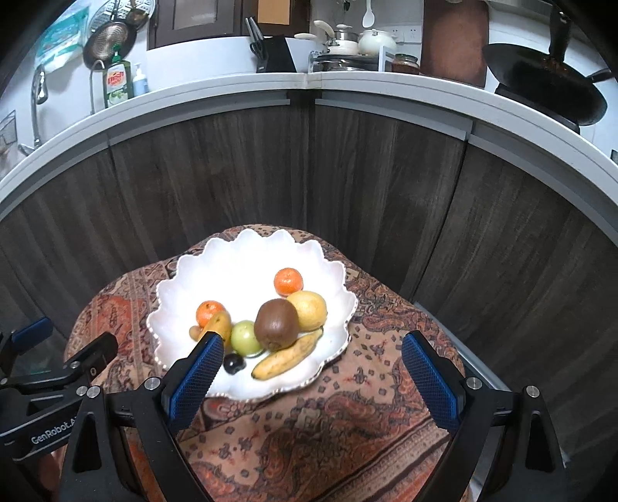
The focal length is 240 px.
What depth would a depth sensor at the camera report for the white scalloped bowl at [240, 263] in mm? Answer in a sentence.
In this image, the depth of the white scalloped bowl at [240, 263] is roughly 397 mm.
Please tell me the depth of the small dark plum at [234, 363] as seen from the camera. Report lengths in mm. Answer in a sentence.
In camera coordinates, the small dark plum at [234, 363] has a depth of 269 mm.
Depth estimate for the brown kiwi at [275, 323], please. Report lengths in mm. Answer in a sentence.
The brown kiwi at [275, 323] is at a depth of 255 mm.
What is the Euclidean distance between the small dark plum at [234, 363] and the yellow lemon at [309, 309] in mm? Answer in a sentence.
The segment joining the small dark plum at [234, 363] and the yellow lemon at [309, 309] has a length of 119 mm.
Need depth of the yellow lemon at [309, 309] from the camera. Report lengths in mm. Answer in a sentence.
The depth of the yellow lemon at [309, 309] is 301 mm.
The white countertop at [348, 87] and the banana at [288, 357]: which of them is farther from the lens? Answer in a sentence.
Out of the white countertop at [348, 87] and the banana at [288, 357], the one further from the camera is the white countertop.
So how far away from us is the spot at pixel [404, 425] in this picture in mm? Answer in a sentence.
The estimated depth of the spot at pixel [404, 425] from the camera is 229 mm.
